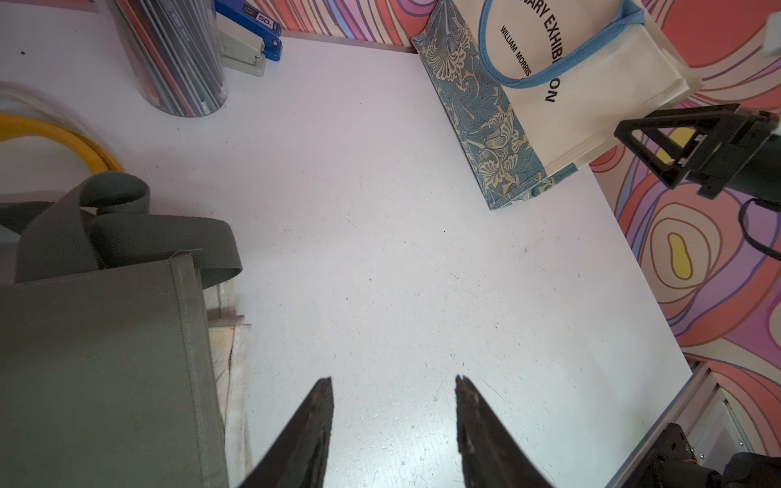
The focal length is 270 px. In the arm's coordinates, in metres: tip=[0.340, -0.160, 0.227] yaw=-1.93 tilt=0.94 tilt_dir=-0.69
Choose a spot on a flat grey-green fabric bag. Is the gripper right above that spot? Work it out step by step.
Flat grey-green fabric bag: pixel (96, 358)
Where the gripper would land: (305, 374)
Offset right in the picture ≈ -0.143 m
Offset up in the picture ≈ 0.011 m
Picture right, in the arm's axes = (cos(yaw), sin(yaw)) = (cos(-1.93), sin(-1.93)) = (-0.352, -0.936)
Picture up, in the arm's axes = (-sin(yaw), cos(yaw)) = (0.936, -0.352)
Move = offset right * picture right + offset up * picture up = -0.143 * (-0.352, -0.936) + 0.011 * (0.936, -0.352) = (0.061, 0.130) m
Target = tip + move = (0.340, -0.160) + (0.061, 0.130) = (0.401, -0.030) m
Distance to move = sqrt(0.061^2 + 0.130^2) = 0.144 m
Lined up (within 0.02 m)? 0.144 >= 0.02, so no
